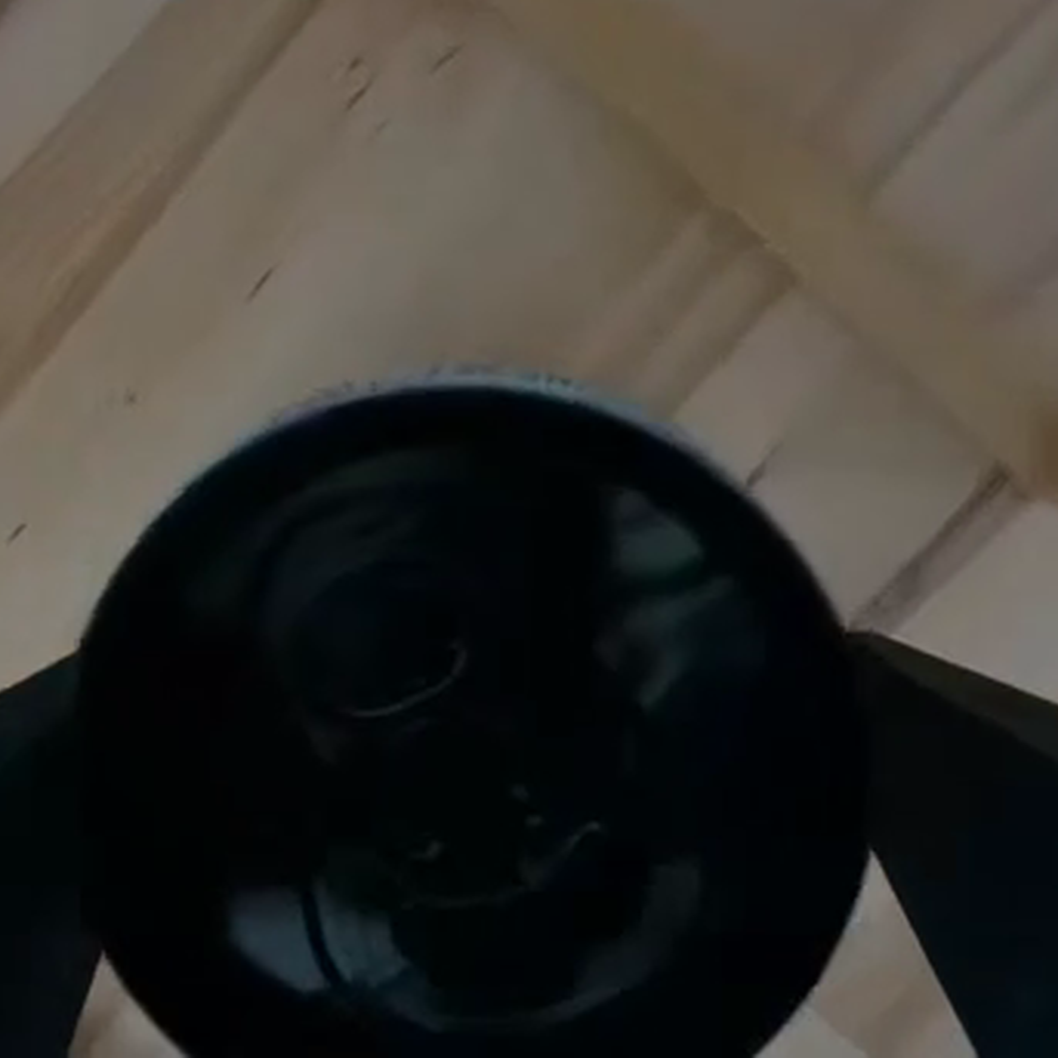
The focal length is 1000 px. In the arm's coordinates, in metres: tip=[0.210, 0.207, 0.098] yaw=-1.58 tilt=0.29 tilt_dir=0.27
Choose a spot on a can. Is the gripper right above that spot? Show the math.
Can: at (473, 723)
Going straight down, the gripper lands at: (524, 686)
Gap right in the picture ~ -0.004 m
Gap up in the picture ~ 0.004 m
Picture right, in the arm's axes = (cos(yaw), sin(yaw)) = (cos(-1.58), sin(-1.58)) = (-0.009, -1.000)
Picture up, in the arm's axes = (-sin(yaw), cos(yaw)) = (1.000, -0.009)
Move = gap right * picture right + gap up * picture up = -0.004 * (-0.009, -1.000) + 0.004 * (1.000, -0.009) = (0.004, 0.004) m
New position = tip + move = (0.210, 0.207) + (0.004, 0.004) = (0.214, 0.211) m
Length of the move = sqrt(0.004**2 + 0.004**2) = 0.006 m
Lined up (within 0.02 m)? 0.006 < 0.02, so yes
